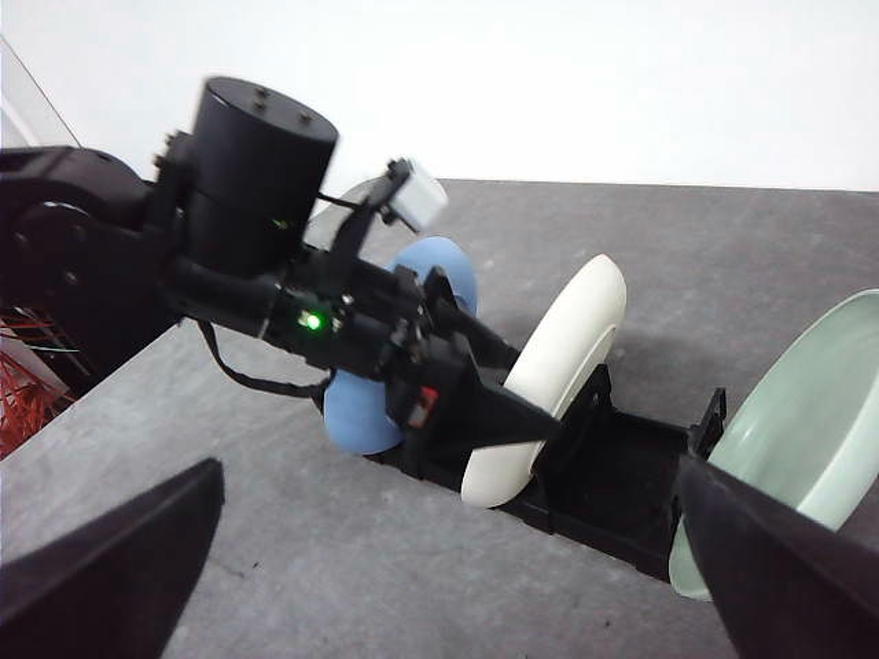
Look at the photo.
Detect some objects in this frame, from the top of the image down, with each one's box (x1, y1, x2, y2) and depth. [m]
- blue plate: [324, 236, 477, 454]; 0.474 m
- light green plate: [669, 290, 879, 600]; 0.396 m

